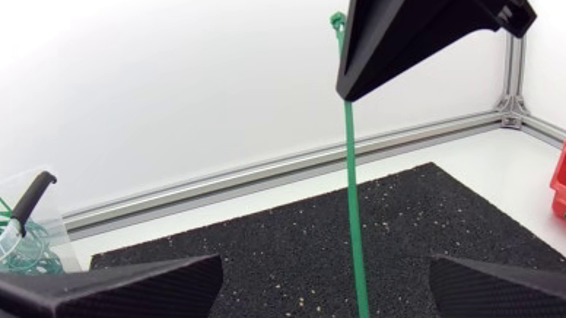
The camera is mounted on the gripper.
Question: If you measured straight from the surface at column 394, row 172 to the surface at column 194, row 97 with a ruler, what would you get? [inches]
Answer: My estimate is 14.4 in.

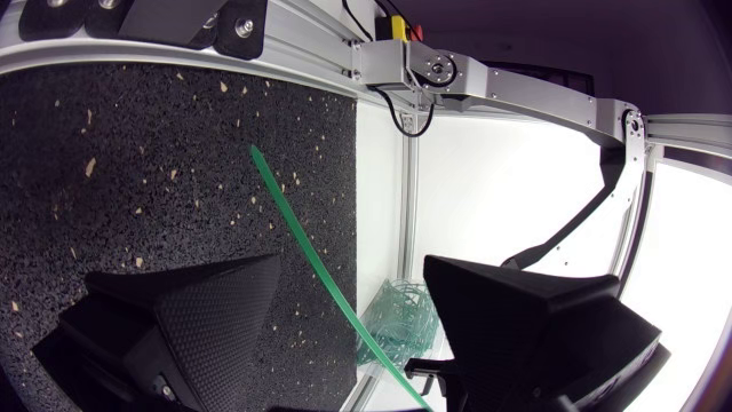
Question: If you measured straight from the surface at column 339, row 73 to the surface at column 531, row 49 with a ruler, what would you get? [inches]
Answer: My estimate is 111.2 in.

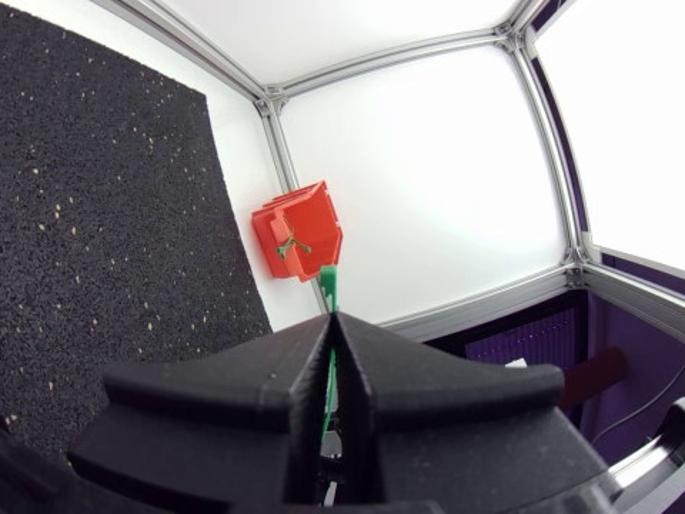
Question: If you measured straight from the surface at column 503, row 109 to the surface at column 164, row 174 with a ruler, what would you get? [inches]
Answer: My estimate is 33.5 in.

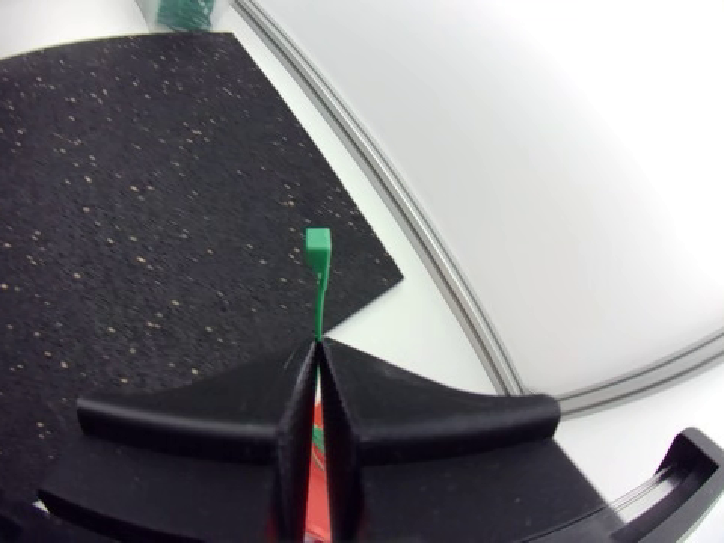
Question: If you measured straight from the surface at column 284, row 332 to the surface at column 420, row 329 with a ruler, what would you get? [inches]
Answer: My estimate is 9.2 in.

